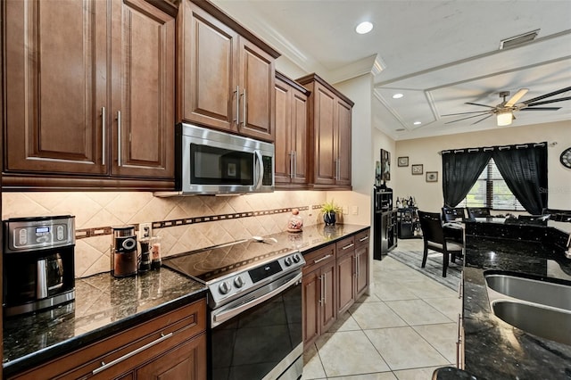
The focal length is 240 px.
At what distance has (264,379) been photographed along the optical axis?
4.96ft

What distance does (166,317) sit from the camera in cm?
104

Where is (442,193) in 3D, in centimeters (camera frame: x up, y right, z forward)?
(-9, 430, 652)

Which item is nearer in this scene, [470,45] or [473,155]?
[470,45]

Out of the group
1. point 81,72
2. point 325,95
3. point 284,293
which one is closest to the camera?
point 81,72

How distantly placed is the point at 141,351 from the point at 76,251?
704 mm

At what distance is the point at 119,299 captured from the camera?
42.0 inches

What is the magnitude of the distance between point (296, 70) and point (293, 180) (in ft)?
4.98

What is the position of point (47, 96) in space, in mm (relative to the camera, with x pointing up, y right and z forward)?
(379, -968, 972)

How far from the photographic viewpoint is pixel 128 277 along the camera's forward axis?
1.32 meters

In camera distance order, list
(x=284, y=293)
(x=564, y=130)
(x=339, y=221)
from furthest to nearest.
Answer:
1. (x=564, y=130)
2. (x=339, y=221)
3. (x=284, y=293)

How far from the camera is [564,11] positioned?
7.20 feet

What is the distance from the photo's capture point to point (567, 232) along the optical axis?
149cm

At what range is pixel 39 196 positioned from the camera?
3.92ft

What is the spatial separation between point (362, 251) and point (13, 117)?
2996 mm

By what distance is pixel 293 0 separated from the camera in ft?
6.85

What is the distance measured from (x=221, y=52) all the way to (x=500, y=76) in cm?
408

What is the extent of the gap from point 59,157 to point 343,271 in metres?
2.37

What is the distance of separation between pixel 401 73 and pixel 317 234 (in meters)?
2.67

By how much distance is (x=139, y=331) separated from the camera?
96cm

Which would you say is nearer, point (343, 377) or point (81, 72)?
point (81, 72)

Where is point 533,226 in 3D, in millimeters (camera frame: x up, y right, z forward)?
(-266, 1830, 1759)

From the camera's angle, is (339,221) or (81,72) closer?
(81,72)
